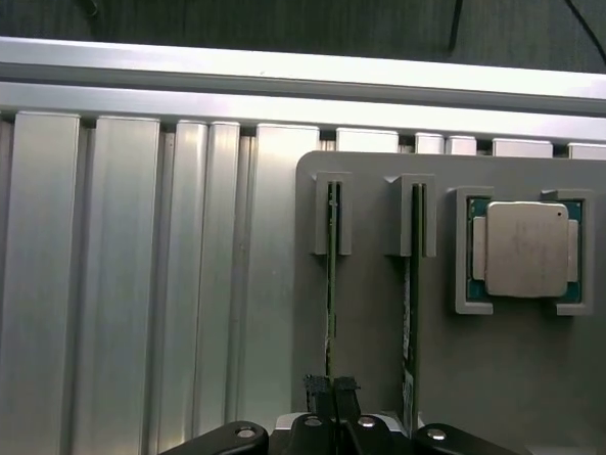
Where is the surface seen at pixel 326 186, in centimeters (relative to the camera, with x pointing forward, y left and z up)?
(17.4, -1.0, 1.8)

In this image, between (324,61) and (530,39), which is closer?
(324,61)

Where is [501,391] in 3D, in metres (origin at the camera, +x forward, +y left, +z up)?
(0.189, -0.096, -0.079)

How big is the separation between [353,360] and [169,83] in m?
0.165

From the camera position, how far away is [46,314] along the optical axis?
0.641 ft

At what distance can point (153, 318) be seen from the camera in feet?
0.647

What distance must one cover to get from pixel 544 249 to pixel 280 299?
12.4 centimetres

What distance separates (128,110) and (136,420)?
0.499 feet

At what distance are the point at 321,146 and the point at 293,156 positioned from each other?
0.052 feet

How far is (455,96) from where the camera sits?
0.207 metres

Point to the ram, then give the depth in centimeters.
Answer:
[332, 264], 16.8 centimeters

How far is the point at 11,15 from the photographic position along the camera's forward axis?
1052 mm

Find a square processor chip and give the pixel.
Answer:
(523, 248)

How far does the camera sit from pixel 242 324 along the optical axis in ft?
0.644

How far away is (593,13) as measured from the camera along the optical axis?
43.35 inches

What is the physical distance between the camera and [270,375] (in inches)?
7.61

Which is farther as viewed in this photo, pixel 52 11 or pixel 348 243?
pixel 52 11

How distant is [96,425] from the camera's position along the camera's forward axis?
19.3 cm

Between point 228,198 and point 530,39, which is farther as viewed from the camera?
point 530,39

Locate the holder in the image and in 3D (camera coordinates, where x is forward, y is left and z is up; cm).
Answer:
(373,336), at (18.9, -3.4, -5.2)
